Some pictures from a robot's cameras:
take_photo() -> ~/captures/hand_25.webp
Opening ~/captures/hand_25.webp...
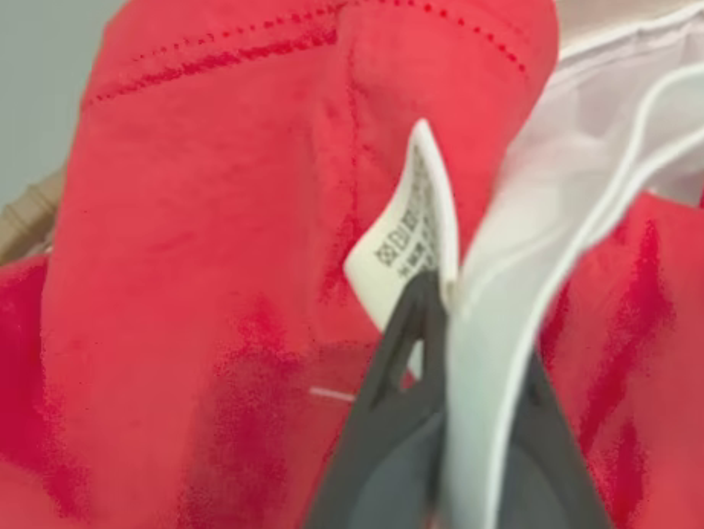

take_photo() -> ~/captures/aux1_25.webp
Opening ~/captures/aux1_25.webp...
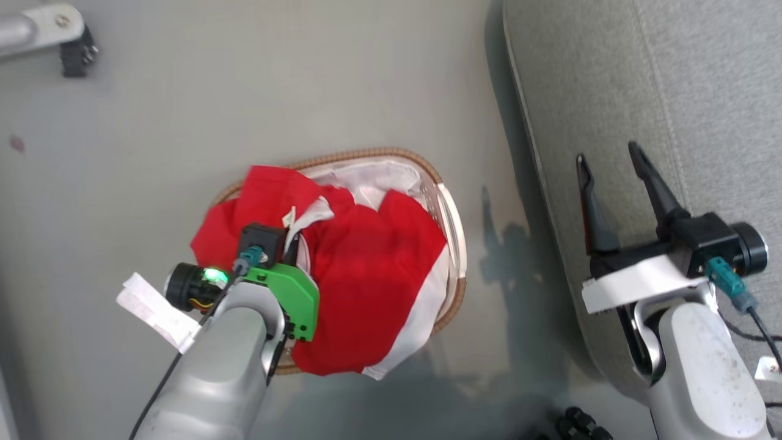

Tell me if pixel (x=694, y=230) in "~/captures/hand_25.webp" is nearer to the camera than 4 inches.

No

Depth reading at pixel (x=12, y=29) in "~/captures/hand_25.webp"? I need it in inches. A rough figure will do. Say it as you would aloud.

Fourteen inches

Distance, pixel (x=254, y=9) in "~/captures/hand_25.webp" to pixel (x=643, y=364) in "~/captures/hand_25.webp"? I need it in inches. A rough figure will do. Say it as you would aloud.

Four inches

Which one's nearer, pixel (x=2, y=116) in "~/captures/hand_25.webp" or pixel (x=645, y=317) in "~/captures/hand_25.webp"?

Pixel (x=645, y=317) in "~/captures/hand_25.webp"

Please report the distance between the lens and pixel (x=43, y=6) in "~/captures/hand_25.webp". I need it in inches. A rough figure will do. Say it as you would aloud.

Fourteen inches

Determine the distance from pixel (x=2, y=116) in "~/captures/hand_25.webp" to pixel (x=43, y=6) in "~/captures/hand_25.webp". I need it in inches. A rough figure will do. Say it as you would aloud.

Two inches

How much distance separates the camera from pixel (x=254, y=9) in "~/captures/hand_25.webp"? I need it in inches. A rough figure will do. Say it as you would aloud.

Five inches

